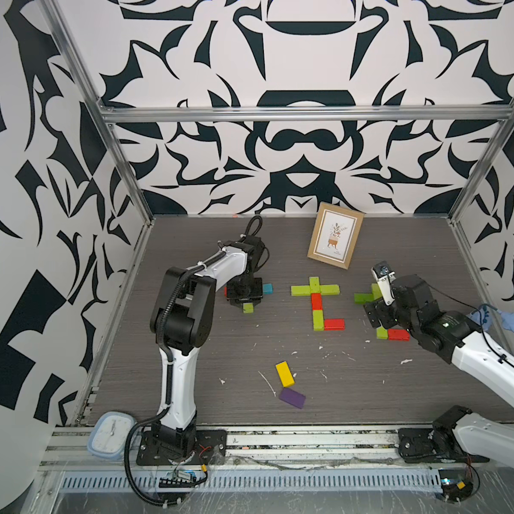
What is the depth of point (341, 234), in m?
1.05
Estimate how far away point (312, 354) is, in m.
0.91
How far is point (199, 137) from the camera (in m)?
1.01
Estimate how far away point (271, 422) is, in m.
0.80
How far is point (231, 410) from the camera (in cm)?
81.5
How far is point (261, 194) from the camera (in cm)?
119.4
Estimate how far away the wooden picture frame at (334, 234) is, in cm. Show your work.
Edge pixels: (326, 263), (343, 206)
Actual span ~ 19.4 cm
Span in pixels = sqrt((343 - 326)**2 + (263 - 206)**2) = 59 px
Focal length ~ 320 px
Distance = focal length * actual span / span in pixels = 320 * 19.4 / 59 = 105.2 cm
